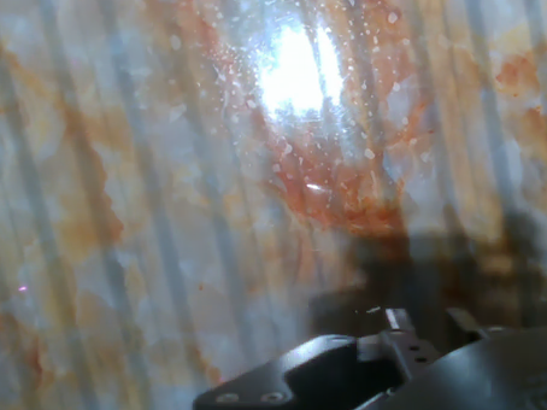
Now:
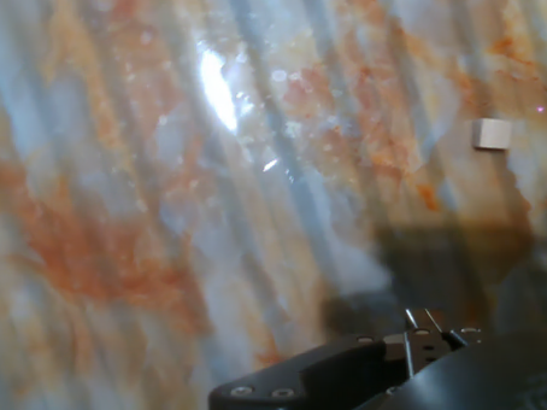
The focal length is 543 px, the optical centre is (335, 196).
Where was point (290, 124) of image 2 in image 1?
[500, 101]
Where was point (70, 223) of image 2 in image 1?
[311, 161]
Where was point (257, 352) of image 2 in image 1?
[444, 286]
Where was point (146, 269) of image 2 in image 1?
[365, 206]
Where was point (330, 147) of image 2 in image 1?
[530, 124]
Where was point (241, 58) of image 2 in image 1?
[467, 42]
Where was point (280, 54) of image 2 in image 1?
[499, 42]
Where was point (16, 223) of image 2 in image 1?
[269, 156]
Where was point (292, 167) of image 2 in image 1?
[495, 136]
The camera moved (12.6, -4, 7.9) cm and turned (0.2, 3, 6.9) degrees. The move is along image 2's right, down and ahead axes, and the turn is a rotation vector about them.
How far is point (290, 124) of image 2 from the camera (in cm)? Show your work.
Match in image 1: (500, 101)
Lens distortion: small
Corrected for the turn = (500, 101) rotated by (-0.2, -3, -6.9) degrees = (457, 87)
Parallax in x = 457 - 290 = 167 px
Pixels from centre = 457 - 335 = 122 px
Depth = (focal length * move right - pixels from centre * move ahead) / parallax = (543 * 12.6 - 122 * 7.9) / 167 = (6841.8 - 963.8) / 167 = 5878 / 167 = 35.2 cm
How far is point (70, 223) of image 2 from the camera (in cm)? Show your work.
Match in image 1: (311, 161)
Lens distortion: small
Corrected for the turn = (311, 161) rotated by (-0.2, -3, -6.9) degrees = (279, 168)
Parallax in x = 279 - 70 = 209 px
Pixels from centre = 279 - 335 = -56 px
Depth = (focal length * move right - pixels from centre * move ahead) / parallax = (543 * 12.6 - (-56) * 7.9) / 209 = (6841.8 - (-442.4)) / 209 = 7284.2 / 209 = 34.9 cm
